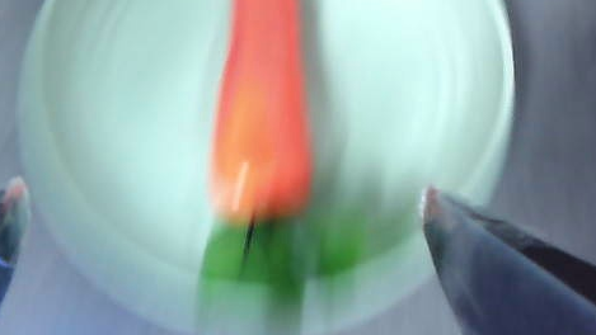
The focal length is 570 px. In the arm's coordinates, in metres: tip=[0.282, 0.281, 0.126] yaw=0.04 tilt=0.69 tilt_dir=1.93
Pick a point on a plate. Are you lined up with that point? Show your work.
Plate: pixel (116, 41)
Spot straight below the gripper: (280, 219)
Gap right in the picture ≈ -0.085 m
Gap up in the picture ≈ 0.087 m
Picture right, in the arm's axes = (cos(yaw), sin(yaw)) = (cos(0.04), sin(0.04)) = (0.999, 0.040)
Picture up, in the arm's axes = (-sin(yaw), cos(yaw)) = (-0.040, 0.999)
Move = gap right × picture right + gap up × picture up = -0.085 × (0.999, 0.040) + 0.087 × (-0.040, 0.999) = (-0.088, 0.084) m
New position = tip + move = (0.282, 0.281) + (-0.088, 0.084) = (0.194, 0.365) m
Distance to move = √((-0.088)² + 0.084²) = 0.122 m
Lined up (within 0.02 m)? 0.122 ≥ 0.02, so no
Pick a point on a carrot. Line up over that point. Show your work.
Carrot: pixel (263, 79)
Spot straight below the gripper: (280, 219)
Gap right in the picture ≈ -0.006 m
Gap up in the picture ≈ 0.054 m
Picture right, in the arm's axes = (cos(yaw), sin(yaw)) = (cos(0.04), sin(0.04)) = (0.999, 0.040)
Picture up, in the arm's axes = (-sin(yaw), cos(yaw)) = (-0.040, 0.999)
Move = gap right × picture right + gap up × picture up = -0.006 × (0.999, 0.040) + 0.054 × (-0.040, 0.999) = (-0.008, 0.054) m
New position = tip + move = (0.282, 0.281) + (-0.008, 0.054) = (0.274, 0.335) m
Distance to move = √((-0.008)² + 0.054²) = 0.055 m
Lined up already (within 0.02 m)? 0.055 ≥ 0.02, so no
